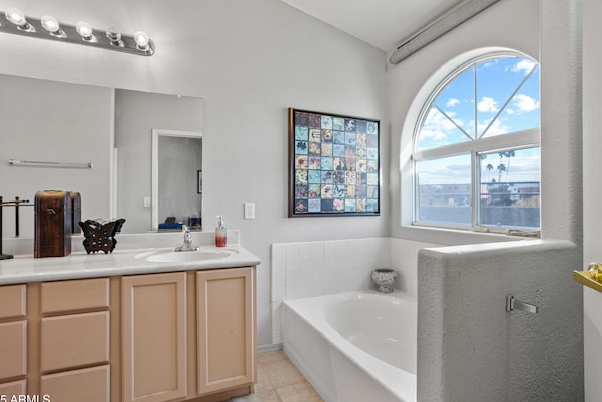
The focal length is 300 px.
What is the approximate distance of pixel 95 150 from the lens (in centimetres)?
201

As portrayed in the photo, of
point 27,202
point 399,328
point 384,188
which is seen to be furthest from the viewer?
point 384,188

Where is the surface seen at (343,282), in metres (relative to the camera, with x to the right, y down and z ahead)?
(0.38, 0.72, 2.70)

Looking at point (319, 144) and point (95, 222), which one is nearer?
point (95, 222)

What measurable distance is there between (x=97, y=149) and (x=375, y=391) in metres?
2.16

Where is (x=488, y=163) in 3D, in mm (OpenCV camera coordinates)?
(1354, -269, 2200)

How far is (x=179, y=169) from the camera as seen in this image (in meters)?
2.20

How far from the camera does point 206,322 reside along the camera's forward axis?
5.53ft

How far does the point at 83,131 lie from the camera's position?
1.98 m

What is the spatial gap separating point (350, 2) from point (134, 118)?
5.99 ft

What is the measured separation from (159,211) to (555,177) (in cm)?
220

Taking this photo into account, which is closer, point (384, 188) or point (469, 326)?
point (469, 326)

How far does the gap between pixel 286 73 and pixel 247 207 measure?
1.15 metres

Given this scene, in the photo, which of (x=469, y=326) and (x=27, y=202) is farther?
(x=27, y=202)

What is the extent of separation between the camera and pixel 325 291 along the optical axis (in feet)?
8.58

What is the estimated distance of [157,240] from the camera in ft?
6.97

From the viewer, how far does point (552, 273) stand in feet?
3.36

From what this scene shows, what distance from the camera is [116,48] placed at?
6.66ft

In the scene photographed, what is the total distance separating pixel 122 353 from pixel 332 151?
2018 millimetres

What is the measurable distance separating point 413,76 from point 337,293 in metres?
2.00

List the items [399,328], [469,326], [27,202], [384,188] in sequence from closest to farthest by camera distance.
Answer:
[469,326], [27,202], [399,328], [384,188]

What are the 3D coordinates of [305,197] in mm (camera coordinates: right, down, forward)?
(38, -25, 2541)

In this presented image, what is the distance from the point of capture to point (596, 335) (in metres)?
0.89
